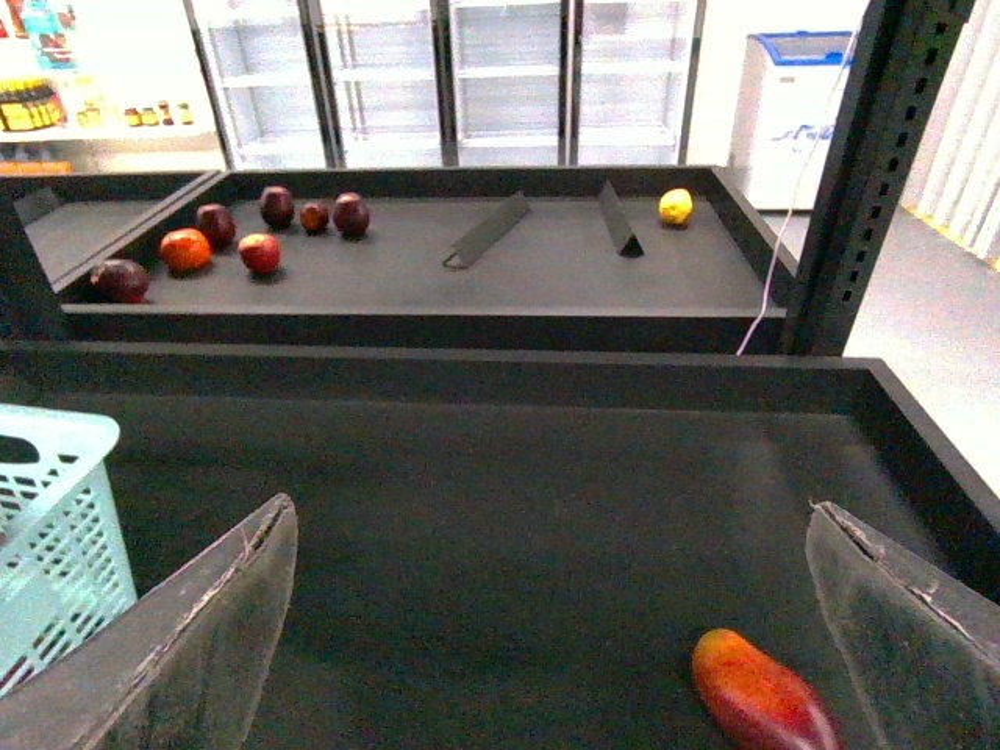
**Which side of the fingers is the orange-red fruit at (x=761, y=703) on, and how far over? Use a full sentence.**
Measured sideways from the fingers, the position of the orange-red fruit at (x=761, y=703) is 6.8in to the right.

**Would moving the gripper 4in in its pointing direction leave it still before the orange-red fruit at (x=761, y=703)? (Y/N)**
Y

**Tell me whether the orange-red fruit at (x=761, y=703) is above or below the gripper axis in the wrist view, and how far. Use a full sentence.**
On the wrist cam picture, the orange-red fruit at (x=761, y=703) is away from where the fingers aim, vertically, by 13.3in down.

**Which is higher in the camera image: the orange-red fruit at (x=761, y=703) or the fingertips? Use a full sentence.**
In the camera image, the fingertips appear higher than the orange-red fruit at (x=761, y=703).

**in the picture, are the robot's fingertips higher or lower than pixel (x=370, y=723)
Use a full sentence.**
In the picture, the robot's fingertips appear higher than pixel (x=370, y=723).

